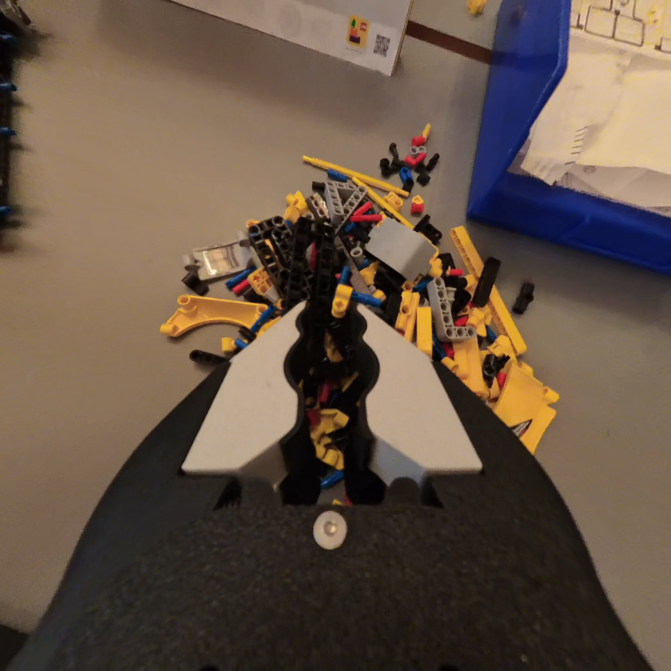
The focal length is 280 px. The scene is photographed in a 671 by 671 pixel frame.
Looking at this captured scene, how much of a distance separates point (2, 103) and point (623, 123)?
427mm

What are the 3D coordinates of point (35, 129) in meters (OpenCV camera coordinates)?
(-0.220, -0.151, 0.207)

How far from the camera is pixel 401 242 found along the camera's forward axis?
0.168m

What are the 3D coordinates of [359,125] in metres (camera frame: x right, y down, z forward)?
(0.020, -0.176, 0.237)

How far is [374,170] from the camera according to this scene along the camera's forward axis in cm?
22.7

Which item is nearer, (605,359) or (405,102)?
(605,359)

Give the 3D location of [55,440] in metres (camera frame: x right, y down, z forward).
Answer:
(-0.158, 0.059, 0.159)

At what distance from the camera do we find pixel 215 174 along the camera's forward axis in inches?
8.36

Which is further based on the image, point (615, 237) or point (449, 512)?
point (615, 237)

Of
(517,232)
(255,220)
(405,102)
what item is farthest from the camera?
(405,102)

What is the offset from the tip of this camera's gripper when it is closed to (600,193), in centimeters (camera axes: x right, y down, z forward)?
(16.8, -7.4, 2.5)

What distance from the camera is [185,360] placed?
0.580ft

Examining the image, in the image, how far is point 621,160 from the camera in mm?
166

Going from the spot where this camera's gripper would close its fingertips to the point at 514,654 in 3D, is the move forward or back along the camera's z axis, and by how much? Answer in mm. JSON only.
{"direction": "back", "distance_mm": 115}

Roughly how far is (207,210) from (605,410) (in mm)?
313

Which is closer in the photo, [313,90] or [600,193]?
[600,193]

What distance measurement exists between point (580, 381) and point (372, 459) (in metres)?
0.205

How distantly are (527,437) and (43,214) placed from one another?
350 mm

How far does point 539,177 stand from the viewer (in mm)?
165

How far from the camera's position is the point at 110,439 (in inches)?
6.37

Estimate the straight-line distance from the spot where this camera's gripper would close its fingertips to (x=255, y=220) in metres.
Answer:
0.100

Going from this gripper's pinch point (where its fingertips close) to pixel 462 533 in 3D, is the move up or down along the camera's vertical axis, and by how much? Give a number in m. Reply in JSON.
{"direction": "down", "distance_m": 0.050}

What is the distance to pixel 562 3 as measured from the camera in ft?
0.445

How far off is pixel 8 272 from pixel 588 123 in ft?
1.222

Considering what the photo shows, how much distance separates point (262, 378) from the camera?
8.8 cm

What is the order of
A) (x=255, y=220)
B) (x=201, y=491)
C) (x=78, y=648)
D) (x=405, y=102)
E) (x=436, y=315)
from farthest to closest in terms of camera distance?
(x=405, y=102)
(x=255, y=220)
(x=436, y=315)
(x=201, y=491)
(x=78, y=648)

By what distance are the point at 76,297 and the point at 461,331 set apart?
0.797ft
